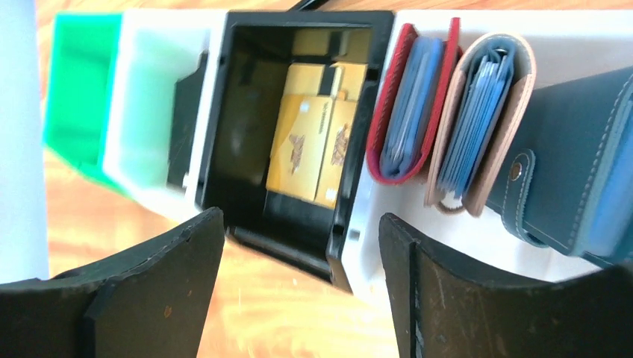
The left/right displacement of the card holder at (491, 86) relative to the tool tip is 3.1 in to the right.
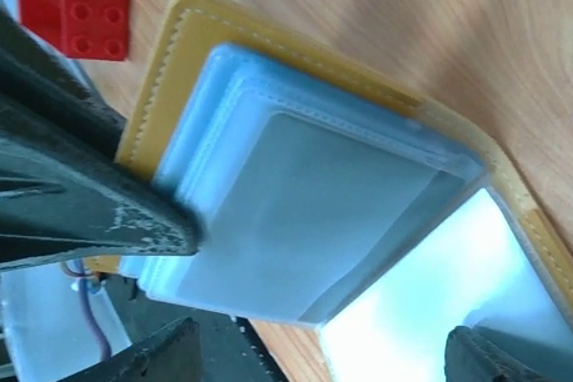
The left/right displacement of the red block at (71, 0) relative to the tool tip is 5.2 in to the left.
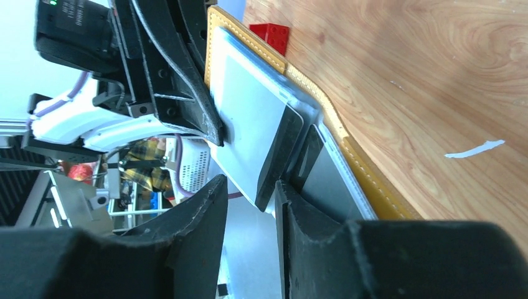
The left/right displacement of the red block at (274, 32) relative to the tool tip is 0.9 in to the right.
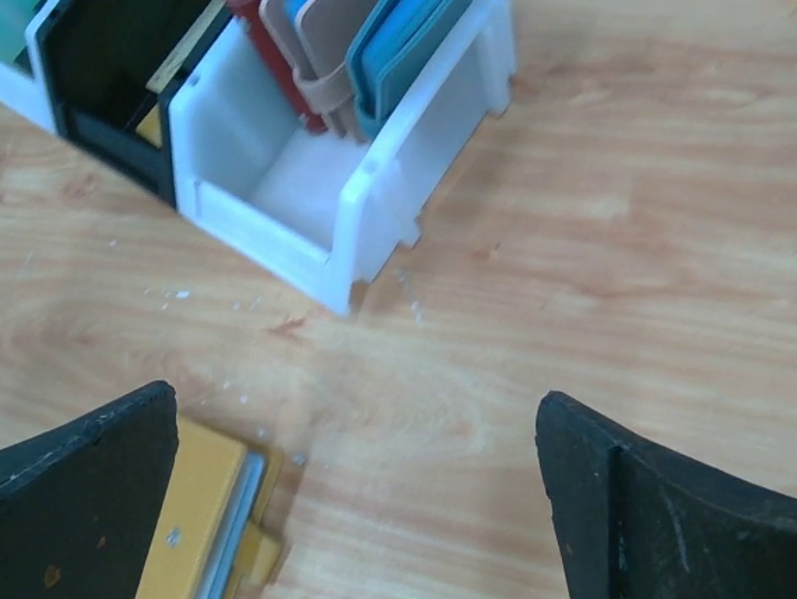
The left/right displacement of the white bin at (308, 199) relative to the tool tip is 1.4 in to the left.
